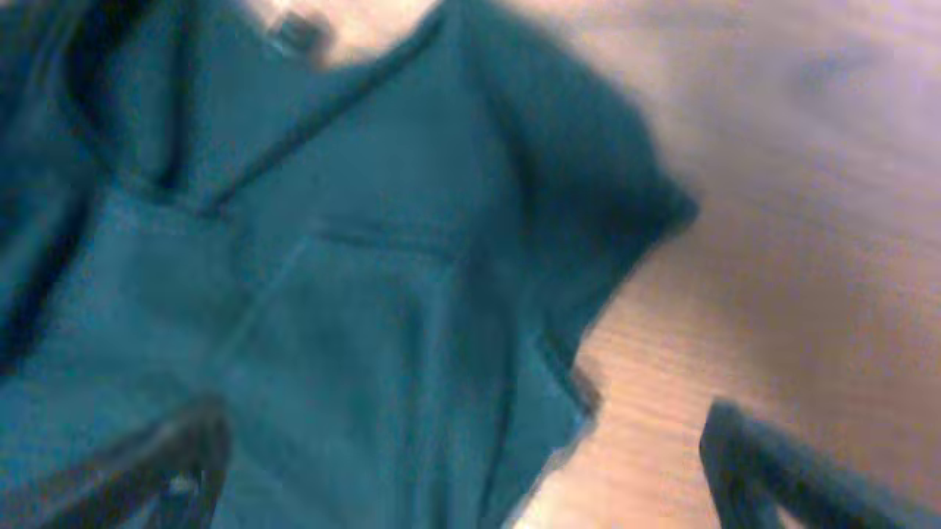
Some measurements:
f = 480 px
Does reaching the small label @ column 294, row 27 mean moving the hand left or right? Relative to the gripper, the small label @ column 294, row 27 is on the left.
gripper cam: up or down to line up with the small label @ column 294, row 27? As shown by the wrist cam, the gripper reaches the small label @ column 294, row 27 in aim by moving up.
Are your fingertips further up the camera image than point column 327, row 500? Yes.
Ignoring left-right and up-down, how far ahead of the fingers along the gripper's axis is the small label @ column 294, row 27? The small label @ column 294, row 27 lies ahead of the gripper tips, along the gripper axis, by 8.2 inches.
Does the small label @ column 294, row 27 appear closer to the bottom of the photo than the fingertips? No.
